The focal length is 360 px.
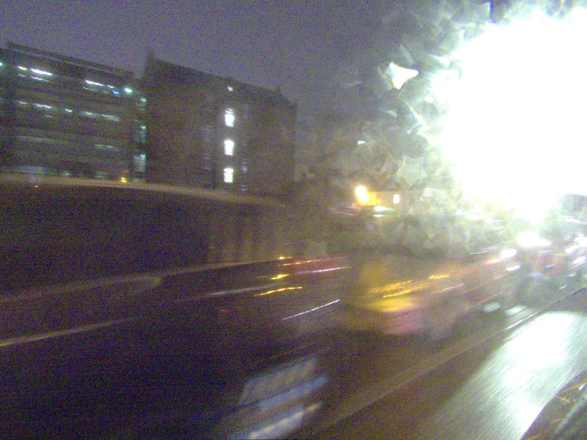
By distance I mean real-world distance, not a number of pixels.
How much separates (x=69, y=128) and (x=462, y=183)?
5675 cm

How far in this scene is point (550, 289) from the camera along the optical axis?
8.06 metres

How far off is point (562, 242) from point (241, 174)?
4613cm

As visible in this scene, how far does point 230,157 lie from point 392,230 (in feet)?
153

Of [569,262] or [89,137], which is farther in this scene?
[89,137]

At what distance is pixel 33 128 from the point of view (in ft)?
119

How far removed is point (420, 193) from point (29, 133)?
185 ft

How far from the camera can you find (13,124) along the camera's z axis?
1388 inches

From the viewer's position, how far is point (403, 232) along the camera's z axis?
653cm

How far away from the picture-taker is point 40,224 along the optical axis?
150 centimetres

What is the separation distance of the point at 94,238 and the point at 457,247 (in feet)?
14.7

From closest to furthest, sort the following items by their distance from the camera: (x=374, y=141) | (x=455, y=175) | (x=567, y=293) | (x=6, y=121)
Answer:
(x=567, y=293)
(x=374, y=141)
(x=6, y=121)
(x=455, y=175)

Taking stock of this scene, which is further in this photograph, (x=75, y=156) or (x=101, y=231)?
(x=75, y=156)

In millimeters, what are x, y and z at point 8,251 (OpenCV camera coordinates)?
(-1145, 121, 1404)

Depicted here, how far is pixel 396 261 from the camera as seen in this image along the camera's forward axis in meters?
4.73

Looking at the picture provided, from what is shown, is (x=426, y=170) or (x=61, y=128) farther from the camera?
(x=426, y=170)

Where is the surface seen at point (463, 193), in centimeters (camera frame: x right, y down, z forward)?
(2793, -428, 6134)

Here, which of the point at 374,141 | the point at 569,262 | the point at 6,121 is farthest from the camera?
the point at 6,121

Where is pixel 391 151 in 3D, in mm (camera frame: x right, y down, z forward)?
(3493, -2337, 13198)

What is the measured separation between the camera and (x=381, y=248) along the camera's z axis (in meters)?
5.31

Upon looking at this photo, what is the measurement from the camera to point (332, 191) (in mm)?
16841

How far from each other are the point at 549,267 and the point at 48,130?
43.9m

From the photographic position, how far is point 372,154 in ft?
44.7
